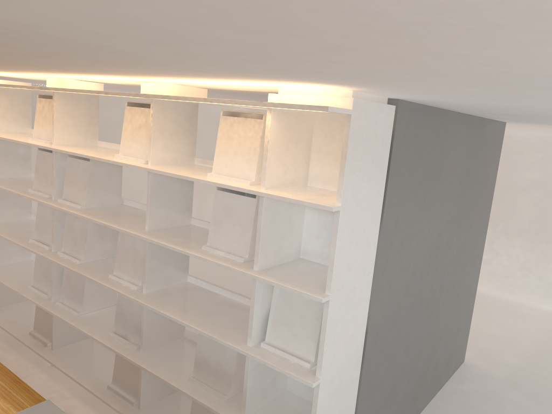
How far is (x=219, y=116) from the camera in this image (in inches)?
274

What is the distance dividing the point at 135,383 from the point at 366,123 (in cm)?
191

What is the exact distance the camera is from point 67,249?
291cm

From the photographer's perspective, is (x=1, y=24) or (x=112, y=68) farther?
(x=112, y=68)

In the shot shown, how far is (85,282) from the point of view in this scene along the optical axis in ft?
9.37

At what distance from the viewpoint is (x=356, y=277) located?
6.12 feet

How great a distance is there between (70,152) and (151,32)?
204 cm

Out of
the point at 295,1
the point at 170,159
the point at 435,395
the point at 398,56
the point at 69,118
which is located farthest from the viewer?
the point at 435,395

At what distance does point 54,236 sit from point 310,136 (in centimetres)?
183

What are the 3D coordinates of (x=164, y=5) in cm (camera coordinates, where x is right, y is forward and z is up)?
(-13, 56, 24)

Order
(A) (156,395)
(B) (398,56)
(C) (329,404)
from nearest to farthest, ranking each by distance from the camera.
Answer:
(B) (398,56), (C) (329,404), (A) (156,395)

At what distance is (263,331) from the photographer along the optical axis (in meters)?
2.03

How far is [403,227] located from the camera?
7.09 ft

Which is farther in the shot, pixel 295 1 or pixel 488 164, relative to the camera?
pixel 488 164

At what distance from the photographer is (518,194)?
5089 millimetres

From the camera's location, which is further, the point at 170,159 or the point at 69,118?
the point at 69,118

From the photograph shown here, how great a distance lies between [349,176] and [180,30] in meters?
1.04

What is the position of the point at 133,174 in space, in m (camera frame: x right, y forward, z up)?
(-1.77, 5.95, 0.41)

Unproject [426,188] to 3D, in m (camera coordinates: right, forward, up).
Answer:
(0.72, 2.30, 0.09)

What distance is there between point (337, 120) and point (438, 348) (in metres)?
1.80

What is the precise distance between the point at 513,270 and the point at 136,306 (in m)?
4.24

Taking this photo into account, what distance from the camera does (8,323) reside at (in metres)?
3.38

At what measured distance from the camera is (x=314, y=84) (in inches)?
60.2
